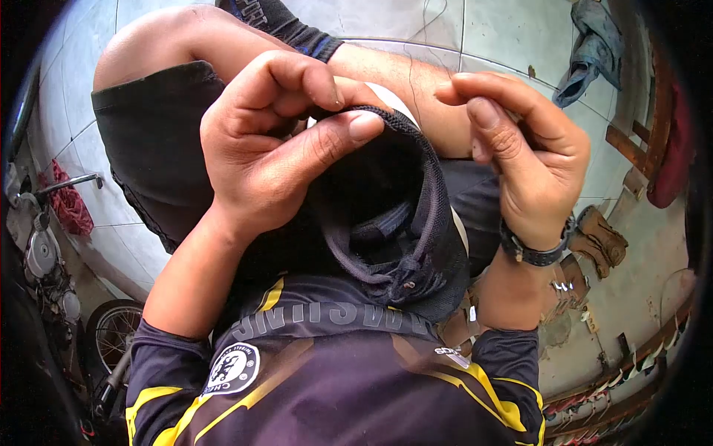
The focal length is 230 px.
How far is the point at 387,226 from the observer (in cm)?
17.7

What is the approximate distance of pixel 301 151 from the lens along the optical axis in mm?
111

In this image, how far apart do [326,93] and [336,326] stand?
0.20 metres

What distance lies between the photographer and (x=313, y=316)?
0.659 feet

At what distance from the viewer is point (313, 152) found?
0.11m

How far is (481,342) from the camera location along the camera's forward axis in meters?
0.25

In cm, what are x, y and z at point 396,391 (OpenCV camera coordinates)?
(3.2, 13.5, 13.8)

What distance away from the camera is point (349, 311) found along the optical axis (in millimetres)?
214

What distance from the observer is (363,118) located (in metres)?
0.11

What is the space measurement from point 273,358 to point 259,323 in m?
0.07

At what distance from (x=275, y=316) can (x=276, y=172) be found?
0.511 ft

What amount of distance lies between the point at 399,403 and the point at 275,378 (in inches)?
3.64

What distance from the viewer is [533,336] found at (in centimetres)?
20.9

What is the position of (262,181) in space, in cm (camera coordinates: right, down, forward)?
(-4.7, -1.8, 11.0)

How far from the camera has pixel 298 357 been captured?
14.2 cm

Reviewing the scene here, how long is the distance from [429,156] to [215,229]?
0.15 meters

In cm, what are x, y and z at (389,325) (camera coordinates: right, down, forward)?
(3.6, 11.2, 21.8)
